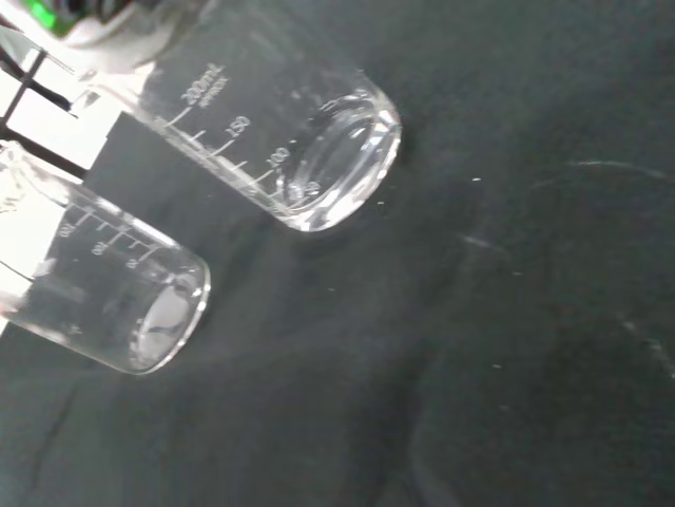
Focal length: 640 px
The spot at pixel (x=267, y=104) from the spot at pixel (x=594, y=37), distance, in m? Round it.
0.10 m
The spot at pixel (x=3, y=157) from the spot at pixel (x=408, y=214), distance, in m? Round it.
0.16 m
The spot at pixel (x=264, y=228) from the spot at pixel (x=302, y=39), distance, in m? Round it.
0.09 m
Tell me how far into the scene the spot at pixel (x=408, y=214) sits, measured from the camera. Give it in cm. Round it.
22 cm
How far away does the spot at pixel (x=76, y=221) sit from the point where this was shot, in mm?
262 mm
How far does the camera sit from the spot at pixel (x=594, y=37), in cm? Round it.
19 cm
